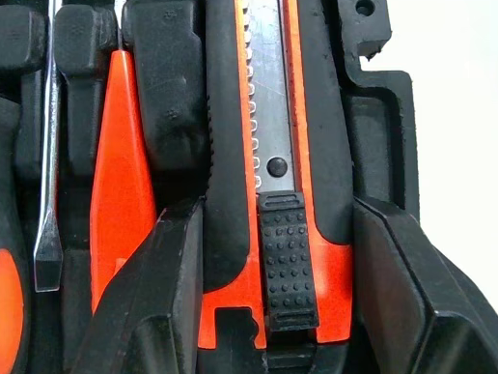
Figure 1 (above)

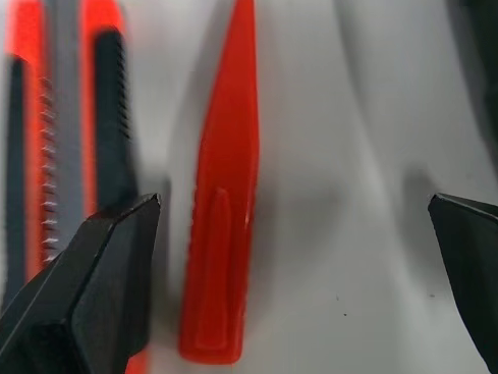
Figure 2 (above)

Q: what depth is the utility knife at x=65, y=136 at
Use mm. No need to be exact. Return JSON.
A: {"result_mm": 100}
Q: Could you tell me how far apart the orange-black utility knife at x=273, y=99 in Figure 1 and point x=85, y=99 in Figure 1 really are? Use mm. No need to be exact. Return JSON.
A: {"result_mm": 51}
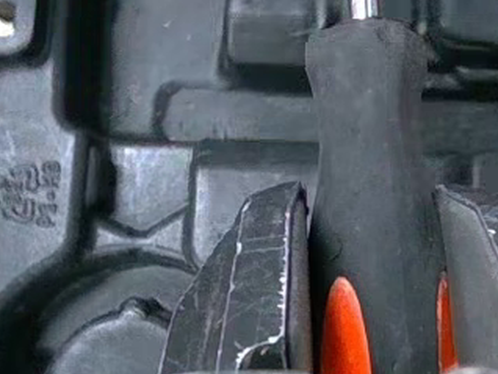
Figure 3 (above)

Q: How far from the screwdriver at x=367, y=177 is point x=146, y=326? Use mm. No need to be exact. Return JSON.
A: {"result_mm": 61}
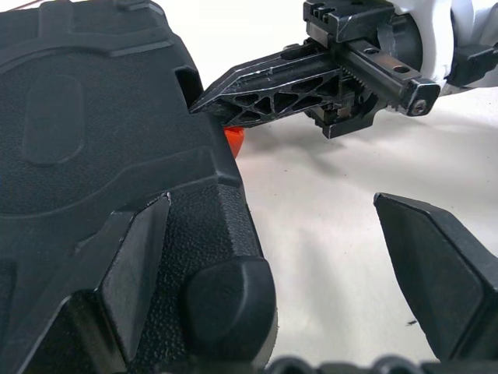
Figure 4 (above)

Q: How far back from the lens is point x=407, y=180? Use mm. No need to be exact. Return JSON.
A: {"result_mm": 190}
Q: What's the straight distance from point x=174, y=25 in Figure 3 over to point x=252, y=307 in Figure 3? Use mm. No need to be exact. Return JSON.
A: {"result_mm": 102}
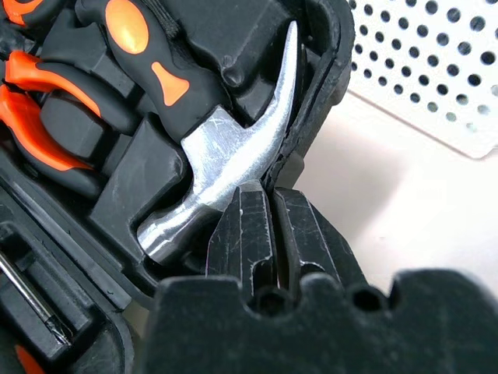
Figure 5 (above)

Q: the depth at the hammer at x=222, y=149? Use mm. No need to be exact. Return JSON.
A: {"result_mm": 124}
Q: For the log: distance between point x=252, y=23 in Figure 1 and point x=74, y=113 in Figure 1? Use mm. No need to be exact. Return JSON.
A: {"result_mm": 54}
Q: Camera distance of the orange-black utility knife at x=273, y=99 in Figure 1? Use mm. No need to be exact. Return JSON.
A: {"result_mm": 99}
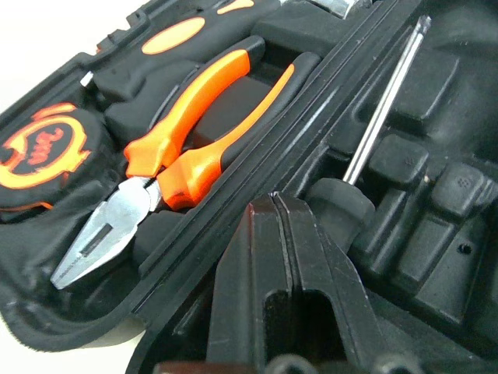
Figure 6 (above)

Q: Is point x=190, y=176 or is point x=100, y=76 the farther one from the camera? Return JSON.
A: {"result": "point x=100, y=76"}
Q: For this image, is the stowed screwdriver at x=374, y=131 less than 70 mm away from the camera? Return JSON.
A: {"result": false}
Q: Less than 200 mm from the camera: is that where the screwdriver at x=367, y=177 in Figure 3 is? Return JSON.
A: {"result": true}
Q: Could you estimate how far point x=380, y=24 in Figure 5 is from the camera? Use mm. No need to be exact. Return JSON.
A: {"result_mm": 201}
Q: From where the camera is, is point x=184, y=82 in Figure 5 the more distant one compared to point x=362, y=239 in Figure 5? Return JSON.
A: {"result": false}
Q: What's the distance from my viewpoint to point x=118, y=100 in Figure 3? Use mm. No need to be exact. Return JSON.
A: {"result_mm": 149}
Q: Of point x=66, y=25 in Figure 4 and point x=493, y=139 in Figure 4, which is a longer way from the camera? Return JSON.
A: {"result": "point x=493, y=139 in Figure 4"}
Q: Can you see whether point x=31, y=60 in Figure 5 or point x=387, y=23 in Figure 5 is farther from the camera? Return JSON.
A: {"result": "point x=387, y=23 in Figure 5"}
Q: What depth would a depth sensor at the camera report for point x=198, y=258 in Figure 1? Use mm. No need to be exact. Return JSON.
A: {"result_mm": 89}
